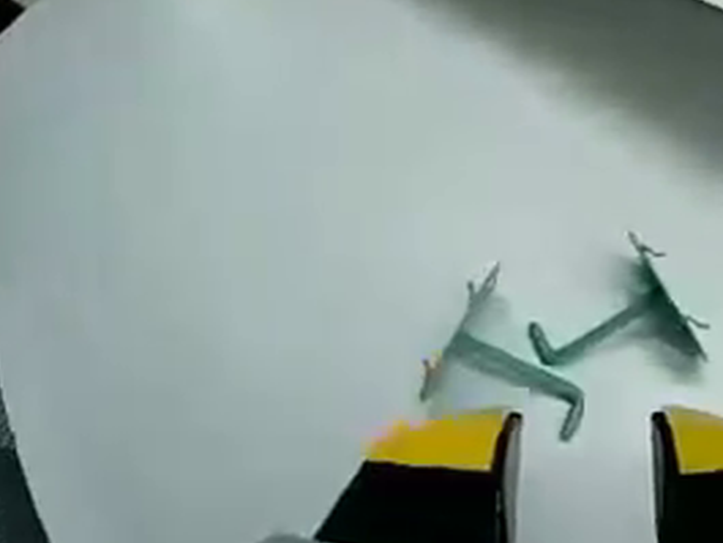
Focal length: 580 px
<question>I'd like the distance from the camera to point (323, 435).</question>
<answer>17.5 centimeters</answer>
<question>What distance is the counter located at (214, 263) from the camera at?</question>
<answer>22.4 centimeters</answer>
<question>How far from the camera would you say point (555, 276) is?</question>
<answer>17.2 centimeters</answer>
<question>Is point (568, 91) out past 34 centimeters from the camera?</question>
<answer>no</answer>
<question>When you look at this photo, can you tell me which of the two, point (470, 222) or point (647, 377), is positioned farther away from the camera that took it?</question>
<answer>point (470, 222)</answer>
